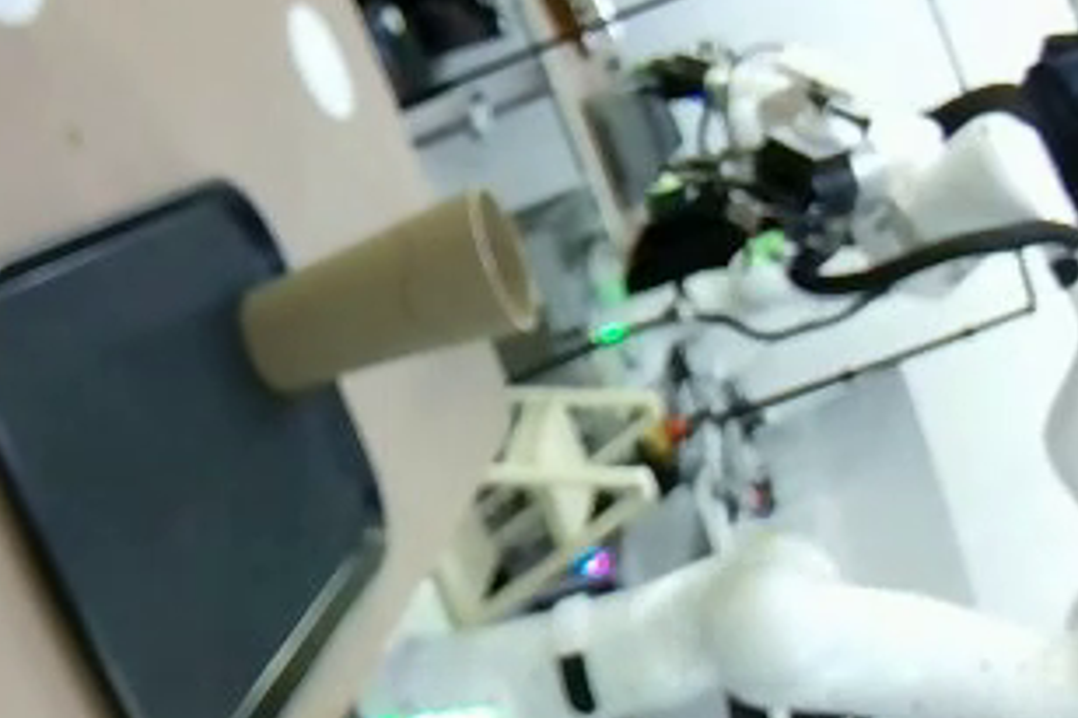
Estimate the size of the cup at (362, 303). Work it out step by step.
Real size ≈ 17.1 cm
Opposite edges: (247, 340), (524, 253)
Apparent size = √((524 - 247)² + (340 - 253)²) = 290 px
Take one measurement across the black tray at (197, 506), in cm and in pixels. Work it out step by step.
Real size ≈ 26.0 cm
Opposite edges: (85, 235), (285, 702)
Apparent size = √((285 - 85)² + (702 - 235)²) = 508 px
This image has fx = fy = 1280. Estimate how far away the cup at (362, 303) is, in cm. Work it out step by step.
Distance = focal length · real size / apparent size = 1280 · 17.1 / 290 = 75.5 cm
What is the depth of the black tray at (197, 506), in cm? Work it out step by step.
Distance = focal length · real size / apparent size = 1280 · 26.0 / 508 = 65.5 cm
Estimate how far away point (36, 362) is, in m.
0.56
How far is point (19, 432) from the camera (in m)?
0.53
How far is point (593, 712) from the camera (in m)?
1.06
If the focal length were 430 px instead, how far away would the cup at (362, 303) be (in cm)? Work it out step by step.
Distance = focal length · real size / apparent size = 430 · 17.1 / 290 = 25.4 cm
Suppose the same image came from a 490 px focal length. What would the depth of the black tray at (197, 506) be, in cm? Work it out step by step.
Distance = focal length · real size / apparent size = 490 · 26.0 / 508 = 25.1 cm
